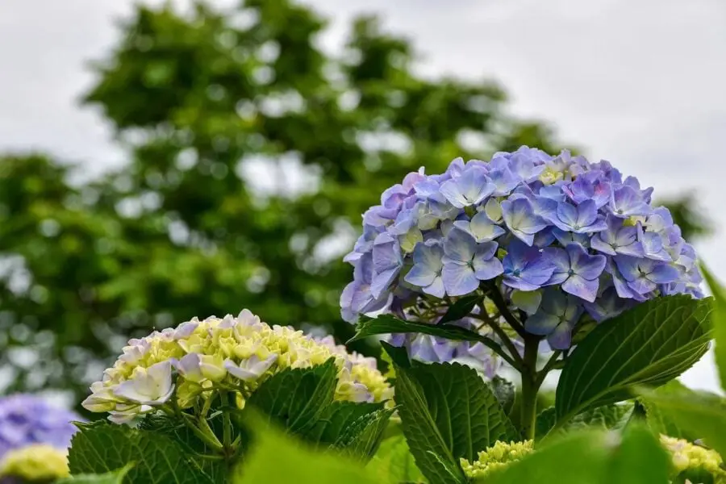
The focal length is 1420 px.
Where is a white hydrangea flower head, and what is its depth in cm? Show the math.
Location: (221, 365)
Opposite edges: (93, 384), (373, 360)
Apparent size = sqrt((373 - 93)^2 + (384 - 360)^2) = 281 px
Physical size ≈ 13.1 cm
Distance = focal length * physical size / apparent size = 1420 * 13.1 / 281 = 66.2 cm
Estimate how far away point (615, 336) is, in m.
0.676
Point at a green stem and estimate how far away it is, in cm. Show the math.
Location: (529, 386)
Opposite edges: (527, 439), (531, 335)
Apparent size = sqrt((531 - 527)^2 + (439 - 335)^2) = 104 px
Physical size ≈ 5.2 cm
Distance = focal length * physical size / apparent size = 1420 * 5.2 / 104 = 71.0 cm
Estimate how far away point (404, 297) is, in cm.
71.5
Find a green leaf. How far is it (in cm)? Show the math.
Location: (634, 353)
Opposite edges: (555, 403), (710, 308)
Apparent size = sqrt((710 - 555)^2 + (403 - 308)^2) = 182 px
Physical size ≈ 8.7 cm
Distance = focal length * physical size / apparent size = 1420 * 8.7 / 182 = 67.9 cm
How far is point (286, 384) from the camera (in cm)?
63.4
